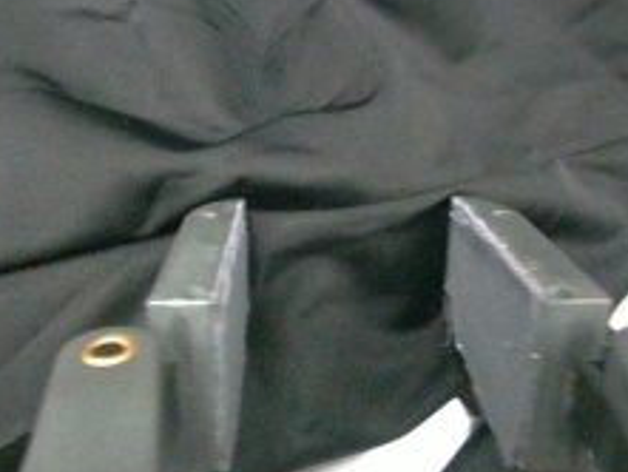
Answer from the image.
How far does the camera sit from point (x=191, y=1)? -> 12.5 centimeters from the camera.
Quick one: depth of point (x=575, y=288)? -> 7.2 centimeters.
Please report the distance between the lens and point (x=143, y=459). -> Depth: 5.5 centimeters.
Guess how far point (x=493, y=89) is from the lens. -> 13.1 centimeters, roughly.
